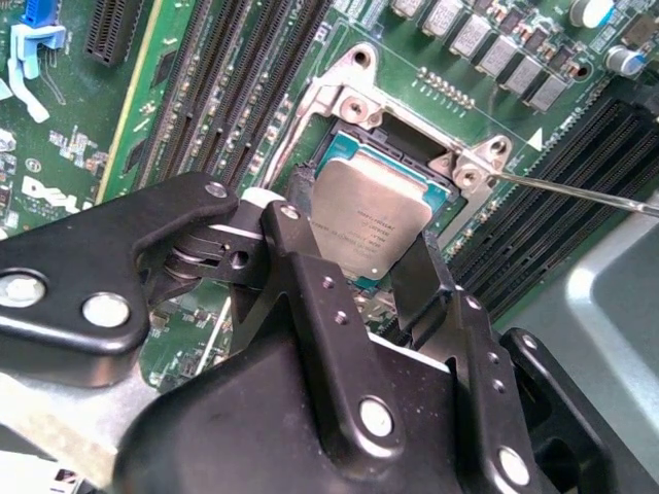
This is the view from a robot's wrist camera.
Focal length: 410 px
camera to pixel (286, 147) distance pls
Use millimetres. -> 139 millimetres
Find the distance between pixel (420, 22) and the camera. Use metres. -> 0.116 metres
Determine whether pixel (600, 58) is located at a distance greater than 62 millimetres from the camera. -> yes
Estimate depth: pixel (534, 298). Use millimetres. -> 179 millimetres
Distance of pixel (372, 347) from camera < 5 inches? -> yes
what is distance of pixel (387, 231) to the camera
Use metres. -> 0.148 metres
